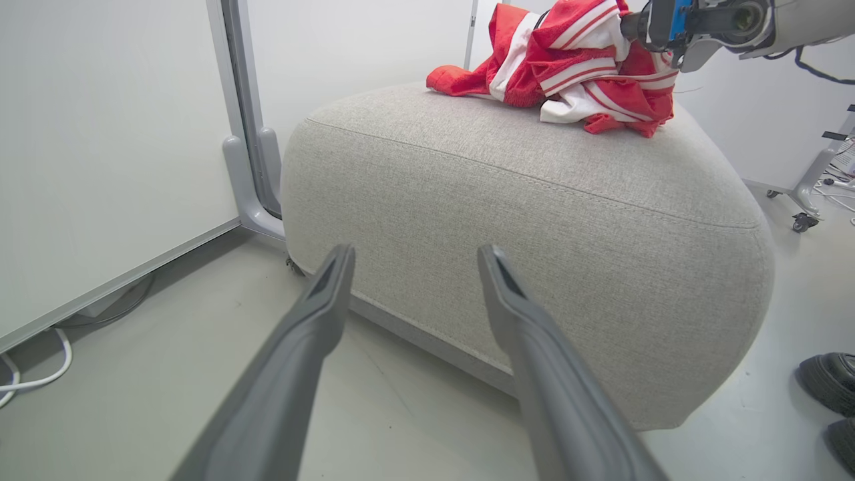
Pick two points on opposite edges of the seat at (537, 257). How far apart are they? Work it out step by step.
Real size ≈ 54.1 cm
Endpoints: (286, 236), (773, 278)
Size in the image = √((773 − 286)² + (278 − 236)²) = 489 px
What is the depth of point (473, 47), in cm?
137.5
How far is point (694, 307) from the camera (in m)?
0.252
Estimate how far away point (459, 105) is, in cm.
39.7
